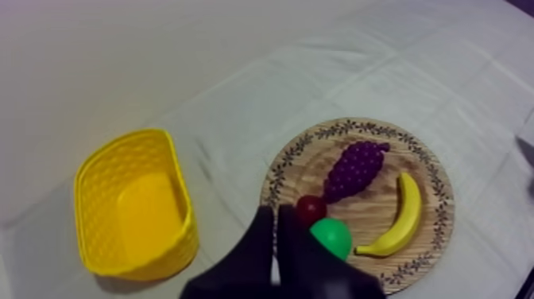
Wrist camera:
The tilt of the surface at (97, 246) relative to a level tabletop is 80°.
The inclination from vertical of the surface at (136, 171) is 11°.
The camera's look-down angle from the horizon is 54°.
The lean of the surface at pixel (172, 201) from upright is 87°.
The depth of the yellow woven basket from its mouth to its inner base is 10.8 cm.
